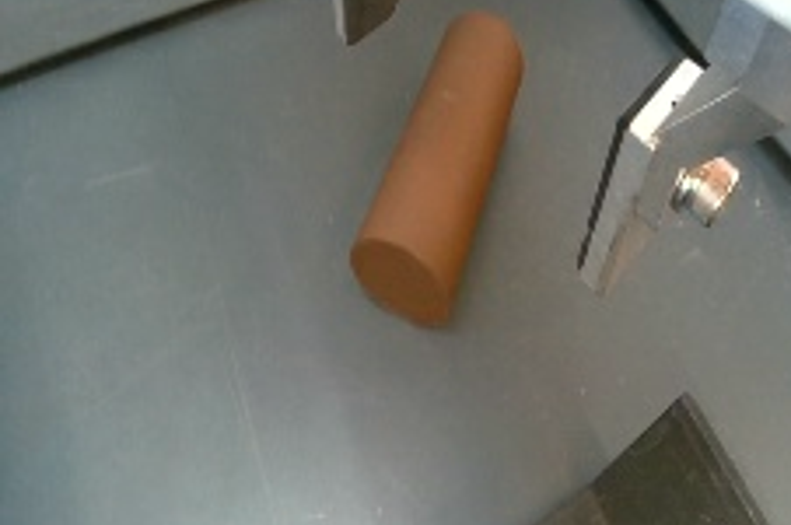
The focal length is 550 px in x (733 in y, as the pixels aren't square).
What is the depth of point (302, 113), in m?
0.27
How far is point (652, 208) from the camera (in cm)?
11.3
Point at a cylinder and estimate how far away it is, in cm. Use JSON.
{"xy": [411, 246], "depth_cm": 18.9}
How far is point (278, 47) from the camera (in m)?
0.29
